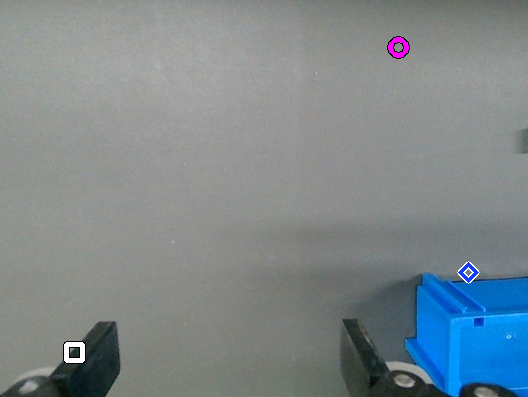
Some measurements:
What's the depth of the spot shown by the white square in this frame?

4.9 in

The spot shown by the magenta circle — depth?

22.4 in

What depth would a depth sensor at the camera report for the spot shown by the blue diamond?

24.9 in

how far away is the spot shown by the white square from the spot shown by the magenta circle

23.0 in

